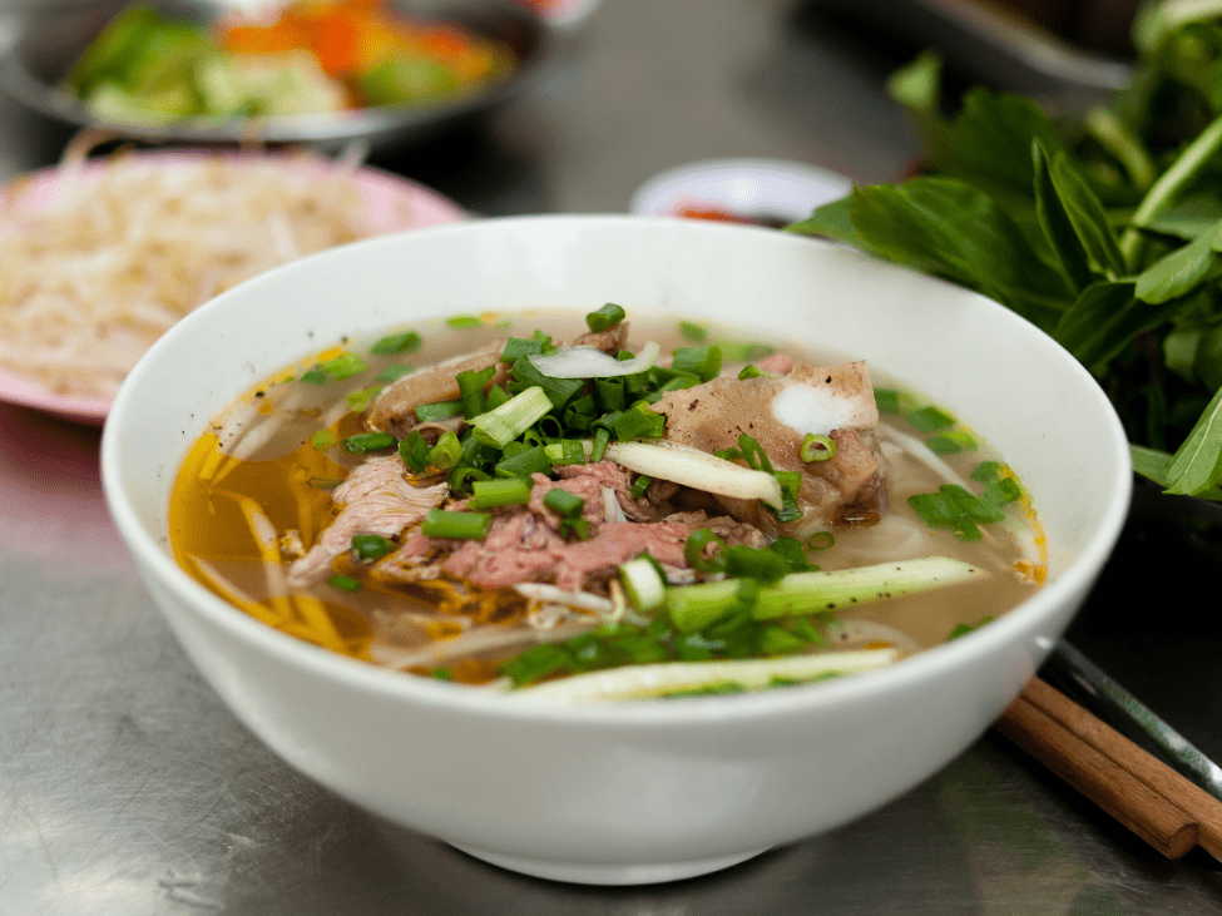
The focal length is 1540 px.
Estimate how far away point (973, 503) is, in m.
0.35
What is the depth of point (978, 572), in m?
0.33
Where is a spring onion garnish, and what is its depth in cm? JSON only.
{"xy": [702, 676], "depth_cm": 27.7}
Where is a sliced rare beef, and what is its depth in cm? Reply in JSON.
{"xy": [549, 548], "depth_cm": 31.6}
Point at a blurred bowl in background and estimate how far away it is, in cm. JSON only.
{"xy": [740, 189], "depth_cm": 63.8}
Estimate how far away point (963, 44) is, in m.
0.74
